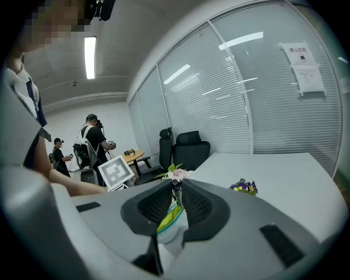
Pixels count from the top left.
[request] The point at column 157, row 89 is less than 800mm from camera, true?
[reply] Nope.
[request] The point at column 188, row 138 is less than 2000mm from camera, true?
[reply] Yep.
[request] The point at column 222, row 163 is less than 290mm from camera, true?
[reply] Nope.
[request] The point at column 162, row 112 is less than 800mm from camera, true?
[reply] Nope.
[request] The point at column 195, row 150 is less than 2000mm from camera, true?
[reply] Yep.
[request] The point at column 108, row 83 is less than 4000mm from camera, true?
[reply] Yep.
